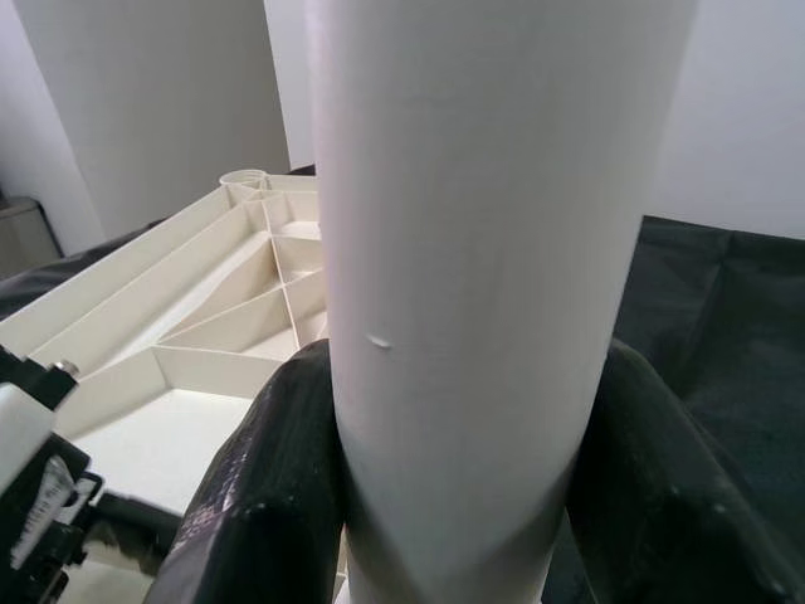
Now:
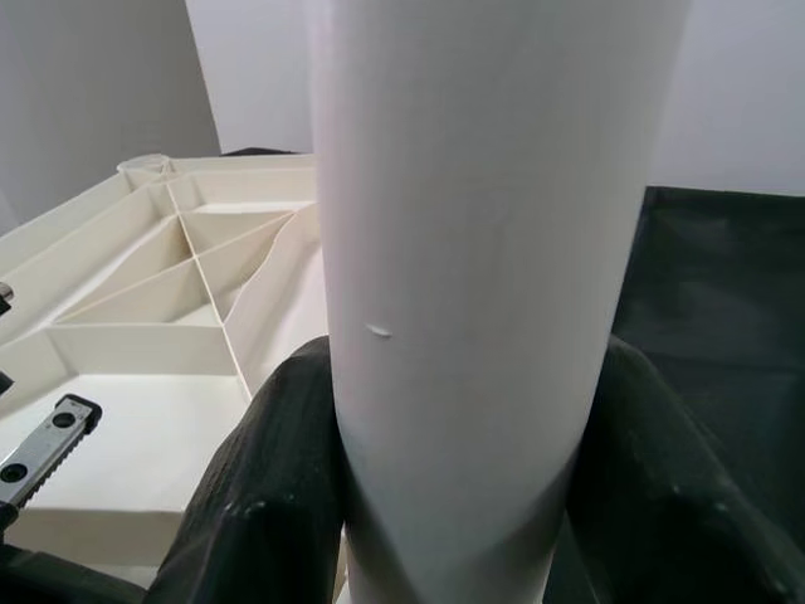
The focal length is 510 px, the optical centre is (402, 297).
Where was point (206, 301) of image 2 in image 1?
[289, 325]
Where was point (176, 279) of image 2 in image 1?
[265, 304]
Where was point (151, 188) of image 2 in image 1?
[248, 205]
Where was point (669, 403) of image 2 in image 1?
on the gripper
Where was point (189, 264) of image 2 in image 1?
[278, 291]
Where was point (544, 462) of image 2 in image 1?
on the gripper
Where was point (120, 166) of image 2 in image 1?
[222, 179]
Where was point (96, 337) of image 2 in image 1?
[193, 358]
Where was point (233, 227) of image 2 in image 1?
[320, 253]
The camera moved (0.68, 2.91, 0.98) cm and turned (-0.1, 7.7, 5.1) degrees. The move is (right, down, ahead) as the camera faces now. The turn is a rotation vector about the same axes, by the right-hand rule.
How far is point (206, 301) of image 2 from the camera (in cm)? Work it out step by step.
Match in image 1: (289, 325)
Lens distortion: small
Corrected for the turn = (289, 325) rotated by (0.1, -7.7, -5.1) degrees = (218, 339)
Disparity in y = 339 - 301 = 38 px
Pixels from centre = 339 - 297 = 42 px
Depth = (focal length · move down - pixels from centre · move ahead) / disparity = (510 · 2.91 - 42 · 0.98) / 38 = (1484.1 - 41.16) / 38 = 1442.94 / 38 = 38.0 cm
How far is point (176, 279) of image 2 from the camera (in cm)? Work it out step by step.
Match in image 1: (265, 304)
Lens distortion: small
Corrected for the turn = (265, 304) rotated by (0.1, -7.7, -5.1) degrees = (190, 319)
Disparity in y = 319 - 279 = 40 px
Pixels from centre = 319 - 297 = 22 px
Depth = (focal length · move down - pixels from centre · move ahead) / disparity = (510 · 2.91 - 22 · 0.98) / 40 = (1484.1 - 21.56) / 40 = 1462.54 / 40 = 36.6 cm
